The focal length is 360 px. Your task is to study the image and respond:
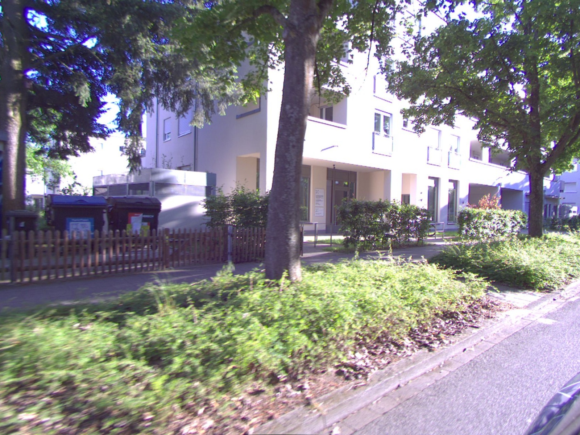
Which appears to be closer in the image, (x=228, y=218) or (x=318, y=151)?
(x=228, y=218)

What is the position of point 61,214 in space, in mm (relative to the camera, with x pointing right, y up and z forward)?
(-5446, 69, 8418)

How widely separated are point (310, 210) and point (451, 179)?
39.1ft

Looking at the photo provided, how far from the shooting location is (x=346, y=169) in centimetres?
2139

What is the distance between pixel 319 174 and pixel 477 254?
11344mm

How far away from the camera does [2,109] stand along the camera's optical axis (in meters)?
10.4

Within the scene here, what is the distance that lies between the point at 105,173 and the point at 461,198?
23.0m

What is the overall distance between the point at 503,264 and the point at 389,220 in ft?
17.5

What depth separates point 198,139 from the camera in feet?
61.9

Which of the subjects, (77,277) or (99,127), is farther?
(99,127)

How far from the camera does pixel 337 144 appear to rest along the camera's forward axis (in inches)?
665

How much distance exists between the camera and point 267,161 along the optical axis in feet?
47.4

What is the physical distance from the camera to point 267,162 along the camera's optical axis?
14453mm

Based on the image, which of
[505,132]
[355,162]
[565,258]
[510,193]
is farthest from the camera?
[510,193]

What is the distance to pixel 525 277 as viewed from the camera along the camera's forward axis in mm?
7765

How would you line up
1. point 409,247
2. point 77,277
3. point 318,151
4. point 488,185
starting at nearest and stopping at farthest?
point 77,277, point 409,247, point 318,151, point 488,185

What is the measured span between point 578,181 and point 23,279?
70038 millimetres

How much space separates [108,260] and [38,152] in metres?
12.3

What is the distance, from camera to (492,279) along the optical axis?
7.93 m

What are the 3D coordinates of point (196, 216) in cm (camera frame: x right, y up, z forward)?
(-344, 2, 1311)

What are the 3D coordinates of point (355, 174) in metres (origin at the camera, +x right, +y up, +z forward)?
(3.95, 2.51, 21.93)

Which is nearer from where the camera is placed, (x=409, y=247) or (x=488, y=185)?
(x=409, y=247)

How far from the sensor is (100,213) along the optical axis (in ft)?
29.5
